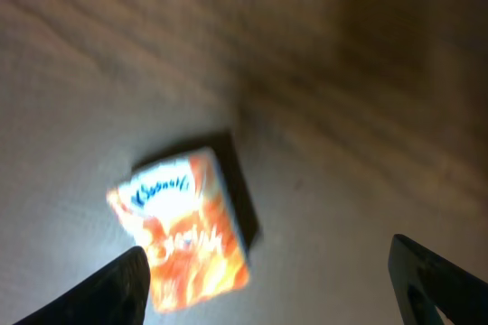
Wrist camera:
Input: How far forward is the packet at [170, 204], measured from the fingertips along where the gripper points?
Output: 4.9cm from the fingertips.
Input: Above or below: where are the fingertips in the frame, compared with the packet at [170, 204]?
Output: The fingertips appear below the packet at [170, 204] in the frame.
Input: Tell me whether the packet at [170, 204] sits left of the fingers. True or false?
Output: true
